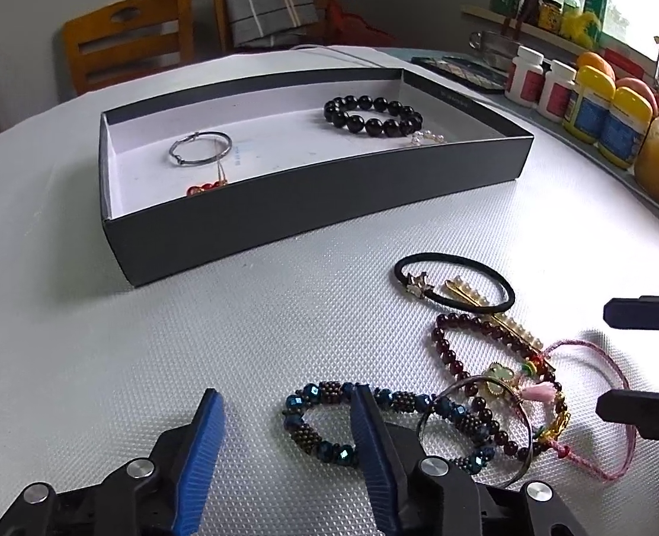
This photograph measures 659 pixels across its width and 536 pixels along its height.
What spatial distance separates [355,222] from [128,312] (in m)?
0.126

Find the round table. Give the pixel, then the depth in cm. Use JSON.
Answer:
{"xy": [53, 332], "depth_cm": 13.3}

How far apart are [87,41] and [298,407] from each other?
123.4 cm

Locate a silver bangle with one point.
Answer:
[201, 149]

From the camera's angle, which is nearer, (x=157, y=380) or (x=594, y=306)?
(x=157, y=380)

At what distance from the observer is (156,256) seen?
0.150 m

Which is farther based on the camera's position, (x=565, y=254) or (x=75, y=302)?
(x=565, y=254)

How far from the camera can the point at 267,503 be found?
0.319ft

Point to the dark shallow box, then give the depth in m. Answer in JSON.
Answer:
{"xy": [319, 202], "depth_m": 0.181}

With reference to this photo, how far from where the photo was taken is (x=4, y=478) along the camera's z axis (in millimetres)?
80

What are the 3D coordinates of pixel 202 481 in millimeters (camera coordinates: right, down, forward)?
(-32, 55, 79)

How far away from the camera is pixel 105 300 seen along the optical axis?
0.149m

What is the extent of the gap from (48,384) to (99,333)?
3.3 cm

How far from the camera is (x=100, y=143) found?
18.3cm

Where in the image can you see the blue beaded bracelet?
(325, 422)

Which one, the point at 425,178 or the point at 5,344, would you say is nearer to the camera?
the point at 5,344

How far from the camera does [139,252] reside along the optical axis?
144 millimetres

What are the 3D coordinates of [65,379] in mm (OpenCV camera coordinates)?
(-109, 44, 117)

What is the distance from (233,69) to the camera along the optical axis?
445 millimetres

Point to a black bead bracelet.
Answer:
(373, 113)

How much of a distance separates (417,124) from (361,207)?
0.142m

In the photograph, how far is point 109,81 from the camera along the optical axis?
0.899 metres
